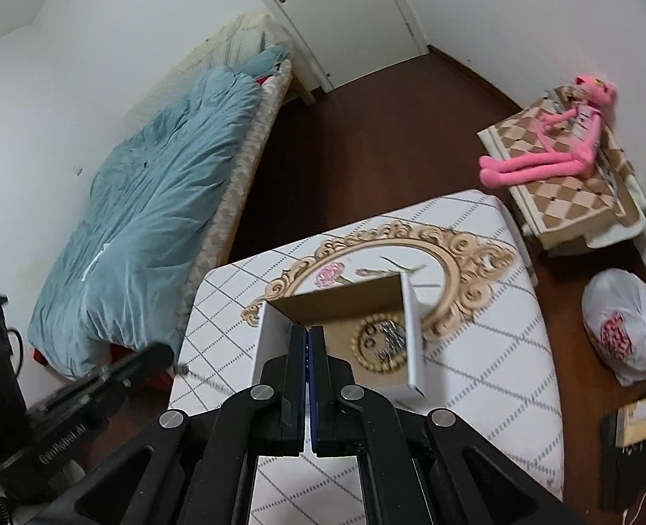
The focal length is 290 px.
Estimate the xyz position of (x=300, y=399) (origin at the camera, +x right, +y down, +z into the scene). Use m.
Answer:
(-0.006, 0.041, 0.080)

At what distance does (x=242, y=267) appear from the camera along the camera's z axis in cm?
54.1

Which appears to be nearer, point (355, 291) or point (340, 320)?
point (355, 291)

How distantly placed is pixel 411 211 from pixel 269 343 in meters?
0.275

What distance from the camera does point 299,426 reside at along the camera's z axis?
0.071m

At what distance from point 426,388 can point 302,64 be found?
2.332 metres

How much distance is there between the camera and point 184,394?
42.3cm

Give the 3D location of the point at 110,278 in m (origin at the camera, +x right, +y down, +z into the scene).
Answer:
(-0.436, 0.035, 0.484)

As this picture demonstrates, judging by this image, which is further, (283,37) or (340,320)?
(283,37)

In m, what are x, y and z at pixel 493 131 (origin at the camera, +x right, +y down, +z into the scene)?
(0.537, -0.401, 0.732)

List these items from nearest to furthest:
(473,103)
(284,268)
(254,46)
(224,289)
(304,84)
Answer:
(284,268) → (224,289) → (473,103) → (254,46) → (304,84)

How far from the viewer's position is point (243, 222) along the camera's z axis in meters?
1.505

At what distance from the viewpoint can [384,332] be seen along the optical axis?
0.333m

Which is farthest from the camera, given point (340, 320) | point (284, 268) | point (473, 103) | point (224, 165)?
point (473, 103)

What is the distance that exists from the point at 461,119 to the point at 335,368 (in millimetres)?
1448

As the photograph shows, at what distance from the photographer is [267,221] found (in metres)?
1.395

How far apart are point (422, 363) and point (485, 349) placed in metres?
0.072

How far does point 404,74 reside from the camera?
1.709 metres

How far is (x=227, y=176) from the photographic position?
0.804 metres

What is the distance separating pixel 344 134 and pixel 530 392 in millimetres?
1584

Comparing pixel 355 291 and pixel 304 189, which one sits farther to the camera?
pixel 304 189

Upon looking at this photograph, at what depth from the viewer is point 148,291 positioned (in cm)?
48.6

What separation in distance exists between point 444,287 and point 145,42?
264.1 centimetres
